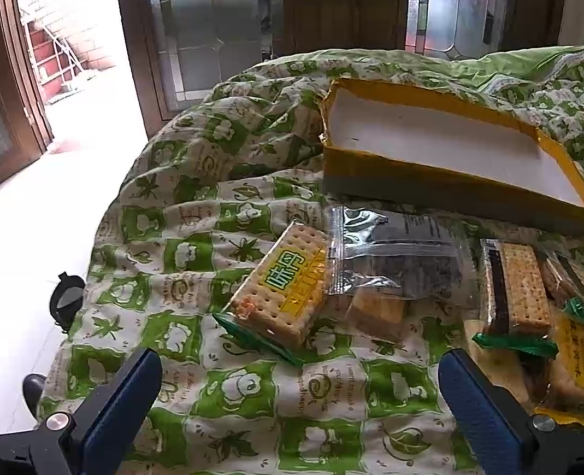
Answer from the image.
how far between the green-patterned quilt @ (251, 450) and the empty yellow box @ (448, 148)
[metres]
Approximately 0.354 m
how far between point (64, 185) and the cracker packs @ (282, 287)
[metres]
Approximately 1.458 m
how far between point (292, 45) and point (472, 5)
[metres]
Approximately 0.663 m
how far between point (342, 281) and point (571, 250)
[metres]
Approximately 0.248 m
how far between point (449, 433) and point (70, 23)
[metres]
Approximately 4.528 m
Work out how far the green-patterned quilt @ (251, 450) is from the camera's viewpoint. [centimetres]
Approximately 15.0 cm
